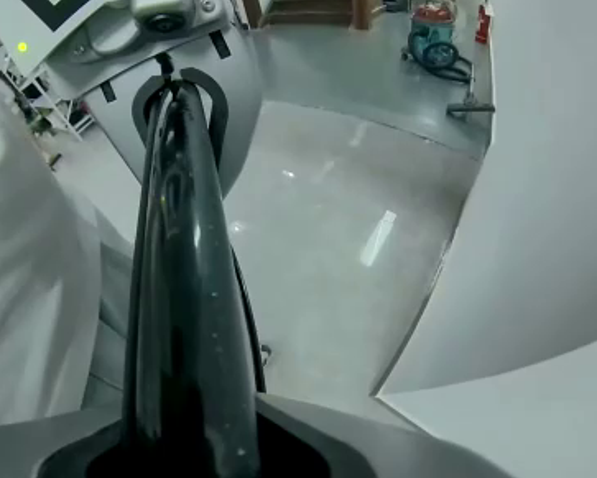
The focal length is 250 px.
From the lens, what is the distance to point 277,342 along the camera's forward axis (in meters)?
0.969

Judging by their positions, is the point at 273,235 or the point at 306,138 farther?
the point at 306,138

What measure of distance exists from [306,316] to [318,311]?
0.053 m

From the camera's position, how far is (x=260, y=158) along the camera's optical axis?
5.304 ft

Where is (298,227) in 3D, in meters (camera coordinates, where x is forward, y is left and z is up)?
(1.287, -0.001, 0.058)

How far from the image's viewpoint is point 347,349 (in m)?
0.956

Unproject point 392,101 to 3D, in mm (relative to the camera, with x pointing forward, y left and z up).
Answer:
(1422, -574, 789)

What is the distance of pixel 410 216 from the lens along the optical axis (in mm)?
1302

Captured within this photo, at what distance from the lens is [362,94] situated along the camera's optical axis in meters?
1.477

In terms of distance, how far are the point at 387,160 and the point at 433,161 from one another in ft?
0.807

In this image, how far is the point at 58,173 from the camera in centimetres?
196.8

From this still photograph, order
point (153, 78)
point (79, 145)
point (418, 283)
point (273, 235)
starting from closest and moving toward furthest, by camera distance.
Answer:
point (153, 78), point (418, 283), point (273, 235), point (79, 145)

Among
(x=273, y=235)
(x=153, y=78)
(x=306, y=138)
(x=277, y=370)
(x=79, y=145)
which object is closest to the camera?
(x=153, y=78)

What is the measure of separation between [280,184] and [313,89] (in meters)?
0.682

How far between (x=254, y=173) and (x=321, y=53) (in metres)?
1.330

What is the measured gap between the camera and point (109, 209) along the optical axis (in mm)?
1487

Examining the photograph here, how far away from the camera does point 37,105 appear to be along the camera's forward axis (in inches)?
88.91

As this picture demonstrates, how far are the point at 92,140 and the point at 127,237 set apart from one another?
2.037 metres

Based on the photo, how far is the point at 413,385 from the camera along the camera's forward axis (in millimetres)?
801

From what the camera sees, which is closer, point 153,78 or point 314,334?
point 153,78

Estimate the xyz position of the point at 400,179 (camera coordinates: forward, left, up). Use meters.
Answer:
(1.427, -0.570, 0.326)

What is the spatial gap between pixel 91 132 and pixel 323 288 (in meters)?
3.442

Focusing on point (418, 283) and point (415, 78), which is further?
point (415, 78)
